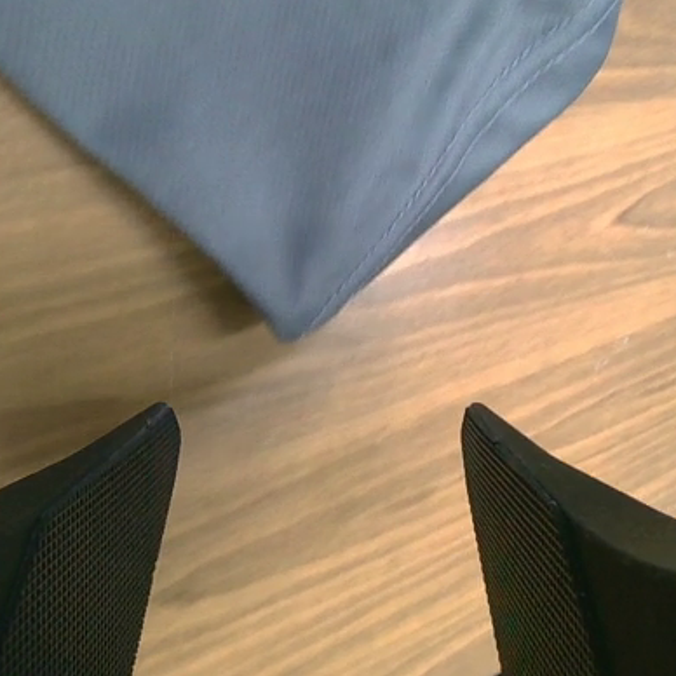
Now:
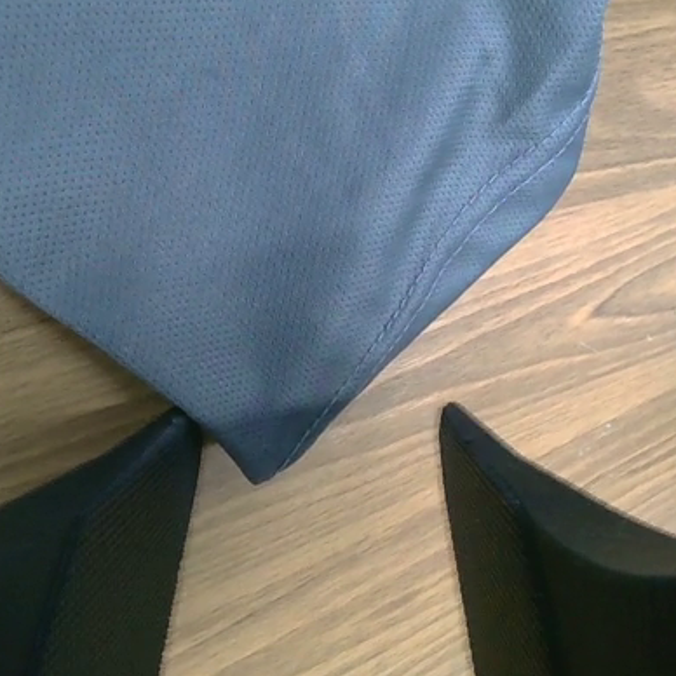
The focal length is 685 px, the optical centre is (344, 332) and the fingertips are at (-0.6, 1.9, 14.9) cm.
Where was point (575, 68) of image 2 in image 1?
out of view
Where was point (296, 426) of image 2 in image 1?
[324, 288]
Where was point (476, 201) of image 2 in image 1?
[508, 74]
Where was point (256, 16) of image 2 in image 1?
out of view
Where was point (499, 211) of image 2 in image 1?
[530, 88]
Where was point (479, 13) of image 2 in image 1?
out of view
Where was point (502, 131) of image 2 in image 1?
[538, 2]
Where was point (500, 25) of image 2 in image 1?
out of view
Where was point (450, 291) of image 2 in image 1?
[479, 167]
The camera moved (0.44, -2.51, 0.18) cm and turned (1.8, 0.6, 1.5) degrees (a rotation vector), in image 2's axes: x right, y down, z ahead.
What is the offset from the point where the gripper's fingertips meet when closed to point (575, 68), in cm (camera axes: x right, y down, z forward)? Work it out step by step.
In image 1: out of view, so can't triangulate
Estimated depth ≈ 15.5 cm
Right of the camera = (x − centre x) × depth / focal length = (575 − 344) × 15.5 / 685 = 5.2 cm
Down from the camera = (y − centre y) × depth / focal length = (68 − 332) × 15.5 / 685 = -6.0 cm
Offset = (right, down, depth) − fingertips = (5.2, -6.0, 15.5) − (-0.6, 1.9, 14.9) = (5.8, -7.9, 0.6) cm
Would the fingertips close on that exact spot? no
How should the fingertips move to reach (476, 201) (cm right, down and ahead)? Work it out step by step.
In image 1: (508, 74)
Lens distortion: small
Corrected for the turn = (508, 74) rotated by (-1.8, -0.6, -1.5) degrees = (492, 95)
Disparity in y = 95 − 201 = -106 px
Pixels from centre = 95 − 332 = -237 px
Depth = (focal length × move down − pixels from centre × move ahead) / disparity = (685 × (-2.51) − (-237) × 0.18) / (-106) = (-1719.35 − (-42.66)) / (-106) = -1676.69 / (-106) = 15.8 cm
Right of the camera = (x − centre x) × depth / focal length = (476 − 344) × 15.8 / 685 = 3.0 cm
Down from the camera = (y − centre y) × depth / focal length = (201 − 332) × 15.8 / 685 = -3.0 cm
Offset = (right, down, depth) − fingertips = (3.0, -3.0, 15.8) − (-0.6, 1.9, 14.9) = (3.6, -4.9, 0.9) cm
Would the fingertips close on that exact spot? no
